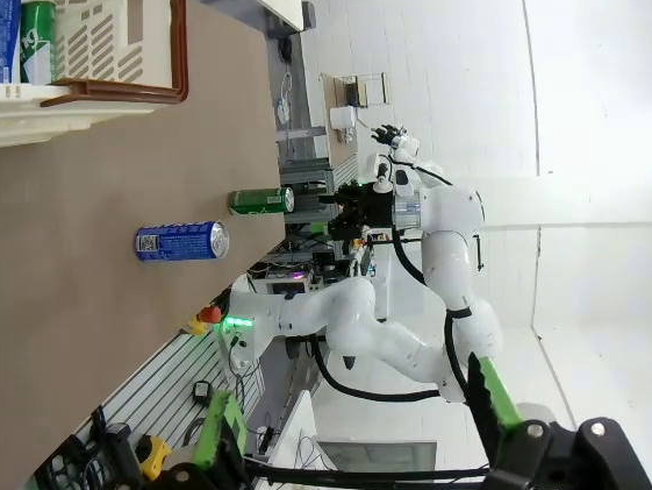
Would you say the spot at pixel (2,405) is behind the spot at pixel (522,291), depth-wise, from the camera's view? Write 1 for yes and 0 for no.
0

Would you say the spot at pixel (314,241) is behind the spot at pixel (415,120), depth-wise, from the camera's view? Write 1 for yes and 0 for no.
0

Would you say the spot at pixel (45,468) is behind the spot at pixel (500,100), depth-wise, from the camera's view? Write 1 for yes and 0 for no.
0

